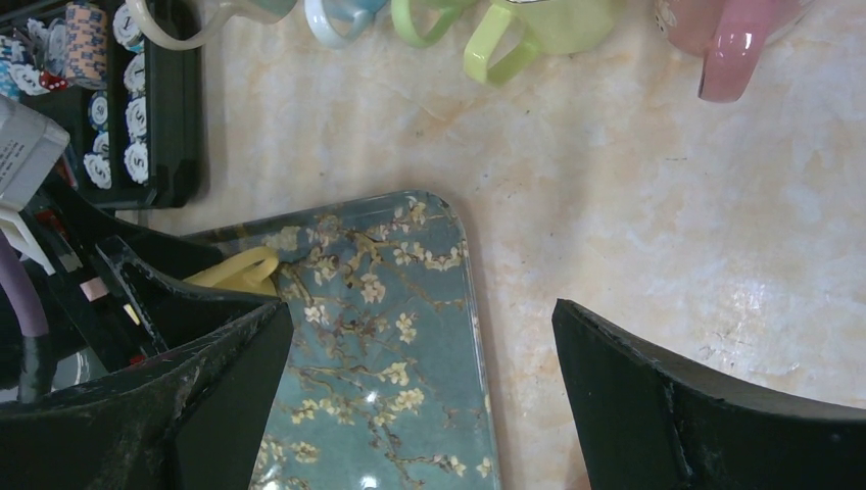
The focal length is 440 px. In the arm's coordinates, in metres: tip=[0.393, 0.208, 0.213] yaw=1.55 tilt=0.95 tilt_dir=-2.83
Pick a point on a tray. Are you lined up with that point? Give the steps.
Tray: pixel (380, 424)
Spot straight below the gripper: (531, 278)
Gap right in the image ≈ -0.127 m
Gap up in the image ≈ -0.129 m
Image right, in the arm's axes = (cos(yaw), sin(yaw)) = (cos(1.55), sin(1.55)) = (0.021, 1.000)
Image up, in the arm's axes = (-sin(yaw), cos(yaw)) = (-1.000, 0.021)
Move = gap right × image right + gap up × image up = -0.127 × (0.021, 1.000) + (-0.129) × (-1.000, 0.021) = (0.126, -0.130) m
Goal = tip + move = (0.393, 0.208) + (0.126, -0.130) = (0.519, 0.078) m
Length of the move = √(0.126² + (-0.130)²) = 0.181 m
Lined up (within 0.02 m)? 0.181 ≥ 0.02, so no
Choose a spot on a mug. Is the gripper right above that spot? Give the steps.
Mug: pixel (567, 25)
Spot straight below the gripper: (531, 278)
Gap right in the image ≈ 0.034 m
Gap up in the image ≈ 0.145 m
Image right, in the arm's axes = (cos(yaw), sin(yaw)) = (cos(1.55), sin(1.55)) = (0.021, 1.000)
Image up, in the arm's axes = (-sin(yaw), cos(yaw)) = (-1.000, 0.021)
Move = gap right × image right + gap up × image up = 0.034 × (0.021, 1.000) + 0.145 × (-1.000, 0.021) = (-0.144, 0.037) m
Goal = tip + move = (0.393, 0.208) + (-0.144, 0.037) = (0.249, 0.245) m
Length of the move = √((-0.144)² + 0.037²) = 0.149 m
Lined up (within 0.02 m)? 0.149 ≥ 0.02, so no
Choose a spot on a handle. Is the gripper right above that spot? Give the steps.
Handle: pixel (497, 74)
Spot straight below the gripper: (531, 278)
Gap right in the image ≈ -0.004 m
Gap up in the image ≈ 0.121 m
Image right, in the arm's axes = (cos(yaw), sin(yaw)) = (cos(1.55), sin(1.55)) = (0.021, 1.000)
Image up, in the arm's axes = (-sin(yaw), cos(yaw)) = (-1.000, 0.021)
Move = gap right × image right + gap up × image up = -0.004 × (0.021, 1.000) + 0.121 × (-1.000, 0.021) = (-0.121, -0.001) m
Goal = tip + move = (0.393, 0.208) + (-0.121, -0.001) = (0.272, 0.207) m
Length of the move = √((-0.121)² + (-0.001)²) = 0.121 m
Lined up (within 0.02 m)? 0.121 ≥ 0.02, so no
